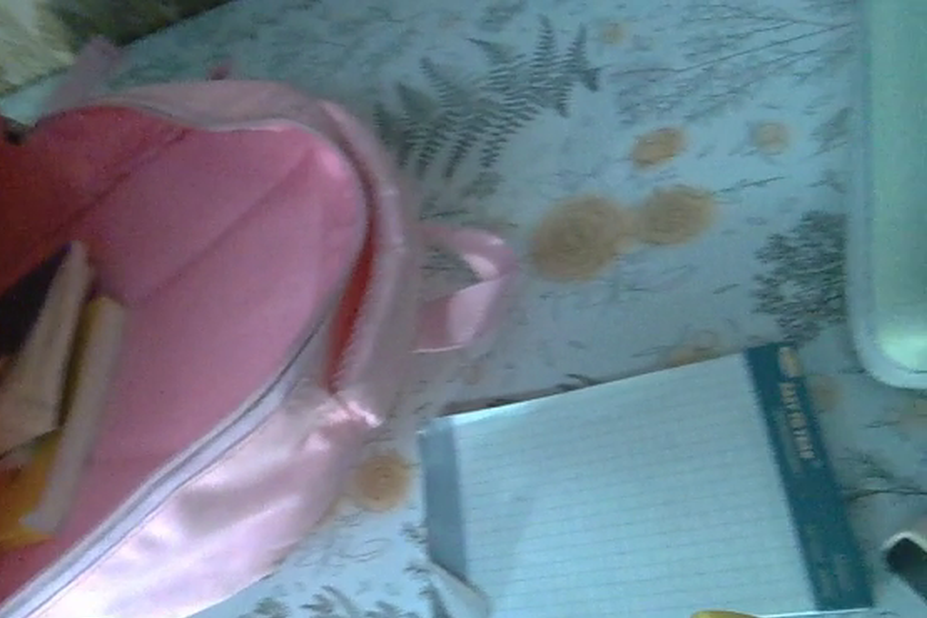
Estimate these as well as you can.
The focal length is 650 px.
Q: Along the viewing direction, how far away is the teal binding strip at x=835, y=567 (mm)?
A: 211
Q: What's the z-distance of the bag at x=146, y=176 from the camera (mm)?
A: 343
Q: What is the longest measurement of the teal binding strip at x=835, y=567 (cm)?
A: 9.5
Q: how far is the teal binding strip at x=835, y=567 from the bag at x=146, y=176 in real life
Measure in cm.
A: 35.2
